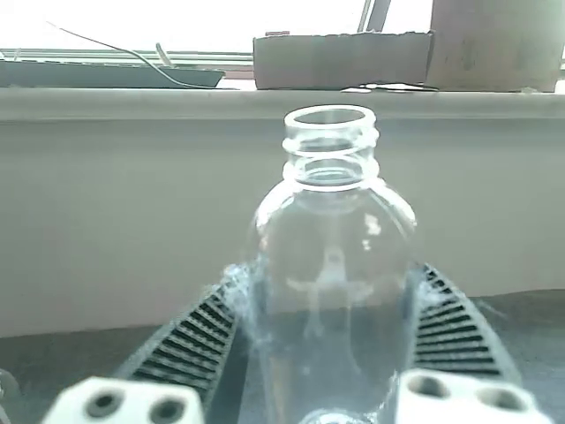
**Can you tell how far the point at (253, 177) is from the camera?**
The point at (253, 177) sits about 45.1 cm away.

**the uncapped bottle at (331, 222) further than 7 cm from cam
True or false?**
True

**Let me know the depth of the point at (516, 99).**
Roughly 45.0 cm from the viewpoint.

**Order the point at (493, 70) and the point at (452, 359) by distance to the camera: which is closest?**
That's the point at (452, 359).

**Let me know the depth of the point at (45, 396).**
35.4 cm or so.

